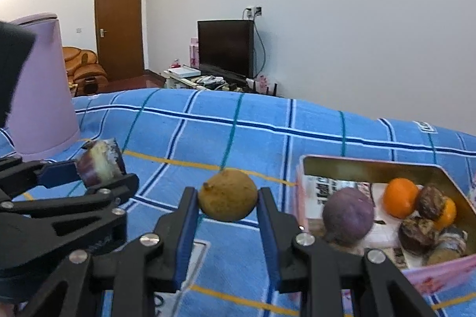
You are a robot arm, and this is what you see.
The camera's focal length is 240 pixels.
distance between the blue checked cloth at (232, 132) and the dark television at (227, 48)	170.2cm
deeper of the purple round fruit at (347, 212) and the tan sofa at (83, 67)	the tan sofa
line length the brown wooden door at (117, 22) to the round yellow-brown fruit at (228, 195)	459.0cm
width across the round yellow-brown fruit at (228, 195)	2.8cm
the round yellow-brown fruit at (228, 195) range from camera	10.7cm
distance camera to the dark television	188.6cm
